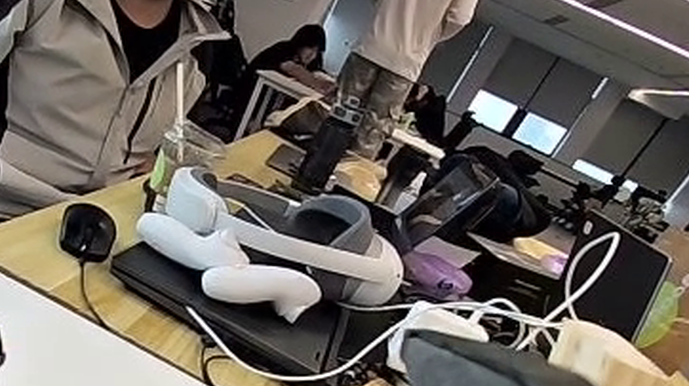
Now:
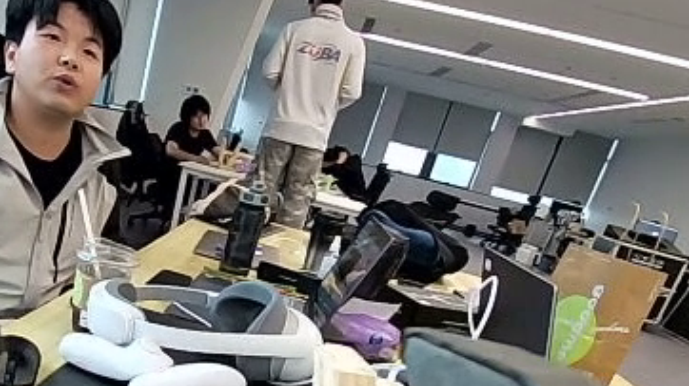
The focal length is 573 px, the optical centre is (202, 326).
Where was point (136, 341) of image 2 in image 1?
[215, 232]
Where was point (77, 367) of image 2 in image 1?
[151, 248]
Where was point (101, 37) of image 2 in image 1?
out of view
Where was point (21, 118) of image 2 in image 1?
out of view
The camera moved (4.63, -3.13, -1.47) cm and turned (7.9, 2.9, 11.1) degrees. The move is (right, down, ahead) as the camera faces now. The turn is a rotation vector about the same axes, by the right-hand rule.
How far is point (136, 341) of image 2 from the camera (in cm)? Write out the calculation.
In image 1: (215, 232)
Lens distortion: small
Without the rotation = (215, 232) rotated by (-7.9, -2.9, -11.1) degrees = (176, 313)
Shift in x = 176 − 136 = 40 px
Pixels from centre = 176 − 202 = -26 px
Depth = (focal length × move right − pixels from centre × move ahead) / shift = (573 × 4.63 − (-26) × (-1.47)) / 40 = (2652.99 − 38.22) / 40 = 2614.77 / 40 = 65.4 cm
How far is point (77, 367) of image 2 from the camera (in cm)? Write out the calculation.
In image 1: (151, 248)
Lens distortion: small
Without the rotation = (151, 248) rotated by (-7.9, -2.9, -11.1) degrees = (116, 341)
Shift in x = 116 − 77 = 39 px
Pixels from centre = 116 − 202 = -86 px
Depth = (focal length × move right − pixels from centre × move ahead) / shift = (573 × 4.63 − (-86) × (-1.47)) / 39 = (2652.99 − 126.42) / 39 = 2526.57 / 39 = 64.8 cm
